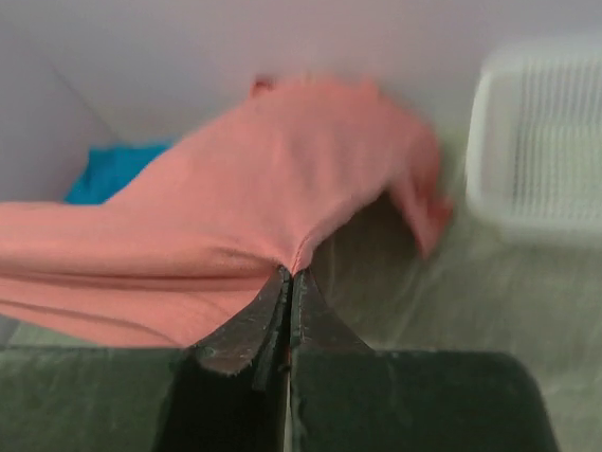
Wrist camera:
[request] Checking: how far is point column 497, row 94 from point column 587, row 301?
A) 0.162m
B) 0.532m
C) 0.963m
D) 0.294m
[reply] D
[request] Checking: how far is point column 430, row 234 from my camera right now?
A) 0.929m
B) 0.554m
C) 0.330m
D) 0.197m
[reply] B
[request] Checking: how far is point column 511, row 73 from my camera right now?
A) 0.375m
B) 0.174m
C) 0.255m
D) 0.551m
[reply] D
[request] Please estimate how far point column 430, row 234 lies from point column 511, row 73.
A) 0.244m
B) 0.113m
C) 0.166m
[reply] A
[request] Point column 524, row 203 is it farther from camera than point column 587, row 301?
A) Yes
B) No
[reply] A
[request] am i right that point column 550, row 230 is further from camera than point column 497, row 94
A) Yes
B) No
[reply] B
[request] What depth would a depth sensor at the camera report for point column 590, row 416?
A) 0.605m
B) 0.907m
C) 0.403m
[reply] C
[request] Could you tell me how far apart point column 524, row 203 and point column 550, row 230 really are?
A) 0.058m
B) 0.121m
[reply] B
